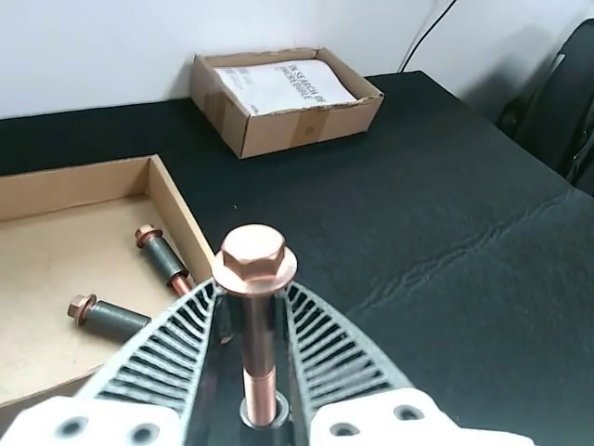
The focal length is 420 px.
How far apart are the copper bolt near x=257, y=308 and the point at x=278, y=278 in real space, point to point, in cm? A rough figure will do.
1 cm
How far apart are the point at x=452, y=137 and the point at x=21, y=109 in real space, point to point, in cm? A rough figure will do.
50 cm
How far apart are the point at x=52, y=210 and the point at x=200, y=259 in real space, point to point, in cm? A rough figure will do.
12 cm
